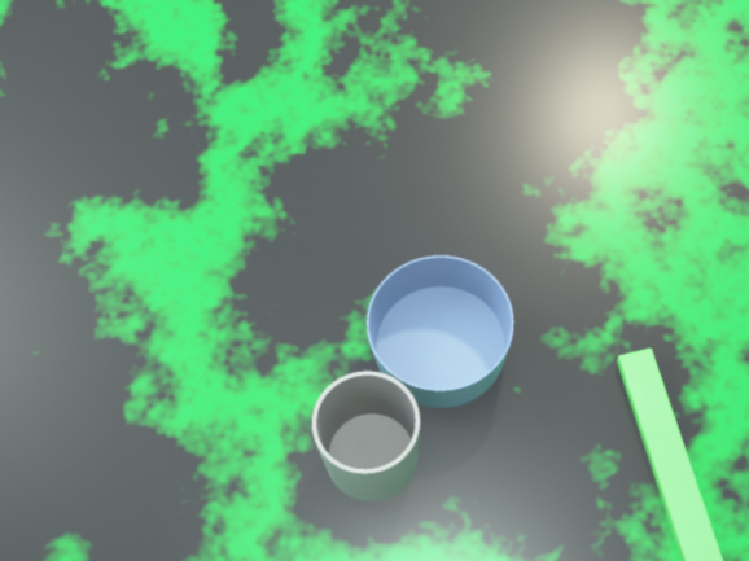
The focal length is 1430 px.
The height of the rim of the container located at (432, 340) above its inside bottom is 3.9 centimeters.
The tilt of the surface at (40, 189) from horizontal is 0 degrees.
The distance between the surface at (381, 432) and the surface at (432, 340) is 7.2 centimeters.
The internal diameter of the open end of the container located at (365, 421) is 5.9 centimeters.
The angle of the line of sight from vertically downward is 25 degrees.
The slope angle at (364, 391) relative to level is 88 degrees.
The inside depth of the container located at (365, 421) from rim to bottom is 6.3 centimeters.
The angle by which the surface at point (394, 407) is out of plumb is 3 degrees.
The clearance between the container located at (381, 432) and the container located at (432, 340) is 1.0 centimeters.
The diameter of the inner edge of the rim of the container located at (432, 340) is 9.0 centimeters.
